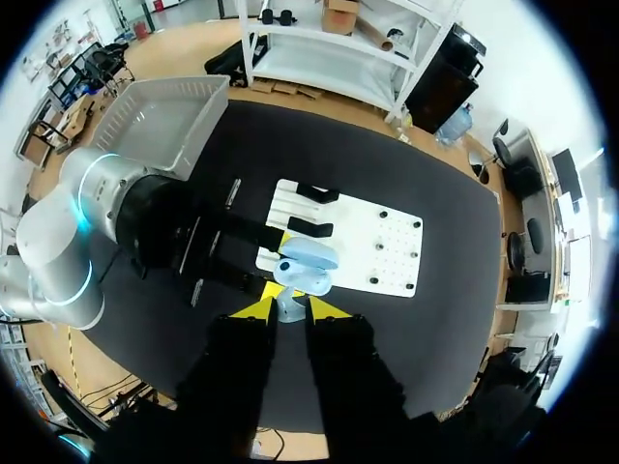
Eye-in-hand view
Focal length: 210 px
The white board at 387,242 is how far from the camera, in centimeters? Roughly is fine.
35 cm
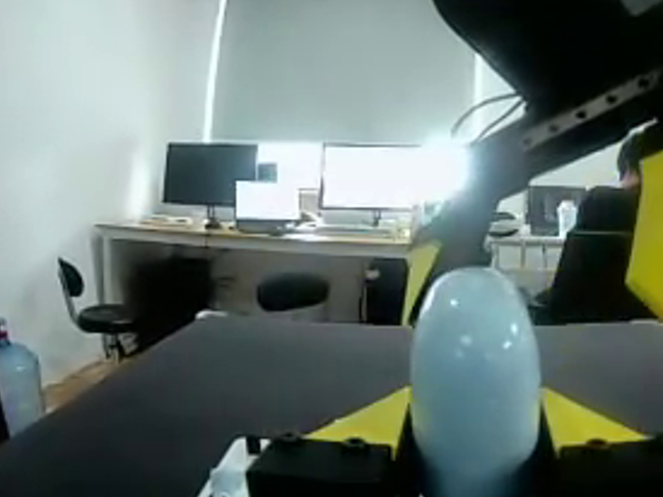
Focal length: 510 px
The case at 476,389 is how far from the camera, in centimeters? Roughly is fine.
8 cm
